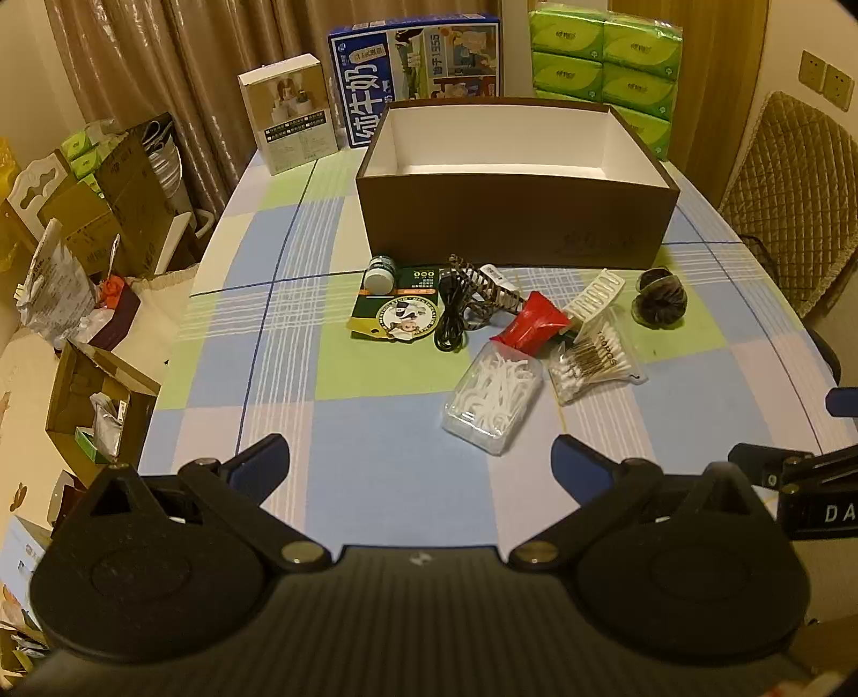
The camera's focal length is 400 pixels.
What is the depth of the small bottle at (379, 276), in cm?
44.0
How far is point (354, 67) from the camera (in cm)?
53.8
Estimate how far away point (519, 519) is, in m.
0.273
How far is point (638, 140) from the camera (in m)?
0.410
